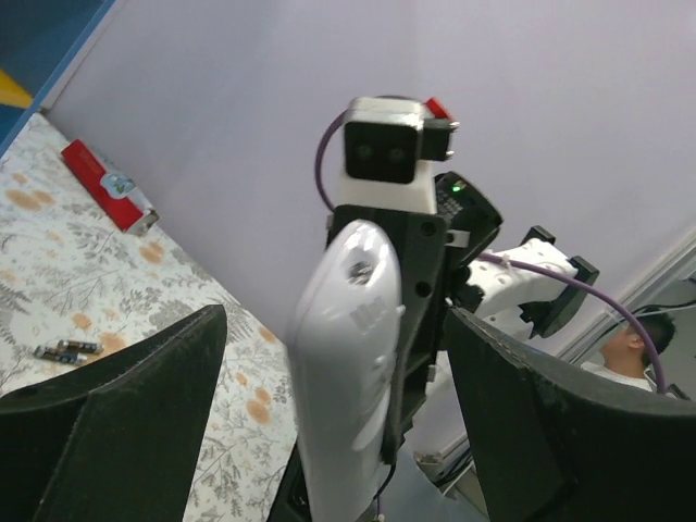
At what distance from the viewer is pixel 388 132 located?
22.1cm

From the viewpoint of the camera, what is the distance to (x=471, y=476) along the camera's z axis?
814 mm

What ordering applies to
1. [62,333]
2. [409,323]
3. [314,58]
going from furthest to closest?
[314,58] > [62,333] > [409,323]

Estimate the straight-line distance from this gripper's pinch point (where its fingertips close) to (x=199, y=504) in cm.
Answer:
32.9

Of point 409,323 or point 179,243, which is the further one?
point 179,243

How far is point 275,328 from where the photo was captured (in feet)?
2.76

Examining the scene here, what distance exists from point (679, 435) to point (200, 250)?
845 mm

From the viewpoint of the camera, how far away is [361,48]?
2.451ft

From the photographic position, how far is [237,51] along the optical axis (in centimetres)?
77.1

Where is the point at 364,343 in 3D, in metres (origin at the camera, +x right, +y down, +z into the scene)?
(0.006, 0.019, 0.104)

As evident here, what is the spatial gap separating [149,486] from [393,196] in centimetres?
18.4

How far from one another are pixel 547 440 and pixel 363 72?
77.2cm

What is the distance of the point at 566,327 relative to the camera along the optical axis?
792 mm

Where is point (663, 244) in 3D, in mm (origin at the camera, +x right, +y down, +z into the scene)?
(577, -37, 749)

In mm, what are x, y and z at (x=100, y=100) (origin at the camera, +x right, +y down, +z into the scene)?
(-459, -316, 811)

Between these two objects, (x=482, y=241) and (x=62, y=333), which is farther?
(x=62, y=333)

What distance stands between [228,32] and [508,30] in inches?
19.35

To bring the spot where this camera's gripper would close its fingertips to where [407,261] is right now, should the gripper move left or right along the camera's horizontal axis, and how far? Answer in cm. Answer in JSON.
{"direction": "right", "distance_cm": 3.5}

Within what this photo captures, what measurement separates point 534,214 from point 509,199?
0.05 m

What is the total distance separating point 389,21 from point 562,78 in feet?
1.03

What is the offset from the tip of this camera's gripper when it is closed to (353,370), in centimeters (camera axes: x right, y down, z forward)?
(0.5, 0.8, -4.5)

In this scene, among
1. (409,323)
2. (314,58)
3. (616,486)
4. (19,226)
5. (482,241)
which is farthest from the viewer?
(314,58)

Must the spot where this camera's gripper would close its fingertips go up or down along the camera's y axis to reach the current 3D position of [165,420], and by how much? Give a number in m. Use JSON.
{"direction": "down", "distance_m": 0.019}

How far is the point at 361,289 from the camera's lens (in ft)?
0.35

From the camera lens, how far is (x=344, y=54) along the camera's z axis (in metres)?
0.75

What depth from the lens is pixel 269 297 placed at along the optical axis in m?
0.83

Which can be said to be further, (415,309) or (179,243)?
(179,243)
